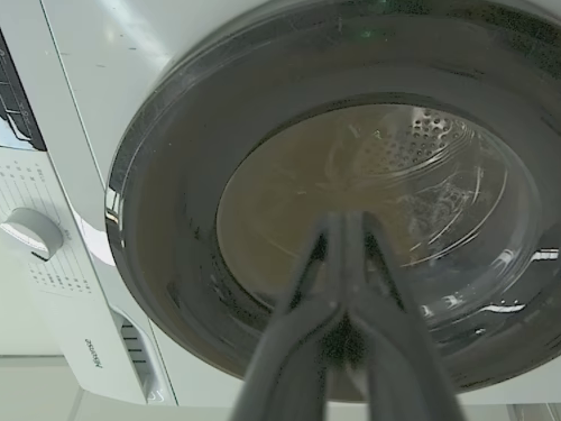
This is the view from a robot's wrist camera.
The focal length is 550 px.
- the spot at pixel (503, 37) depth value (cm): 35.1
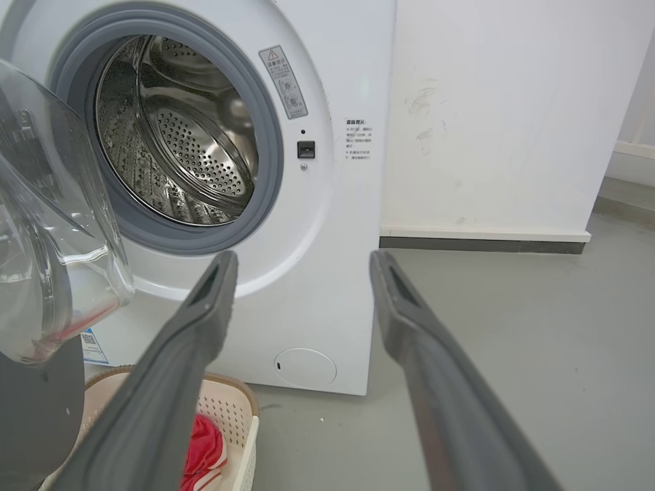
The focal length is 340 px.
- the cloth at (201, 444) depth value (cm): 49.7
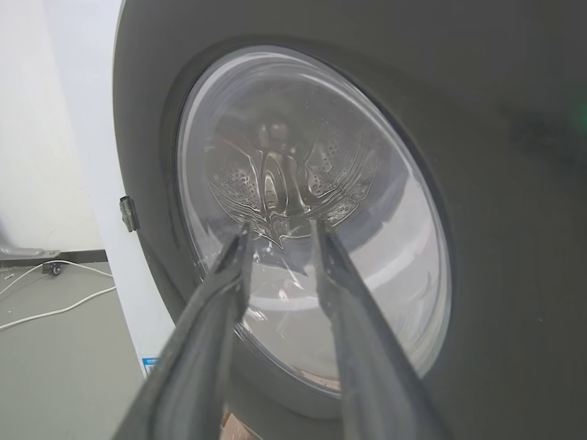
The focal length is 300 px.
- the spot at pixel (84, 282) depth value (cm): 99.9
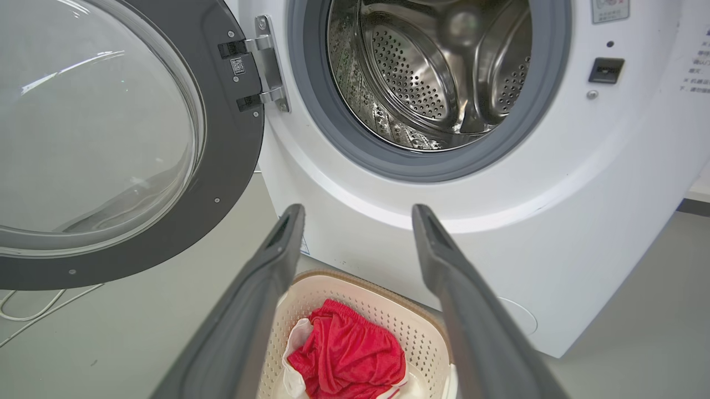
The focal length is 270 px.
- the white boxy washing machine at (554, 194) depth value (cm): 31.4
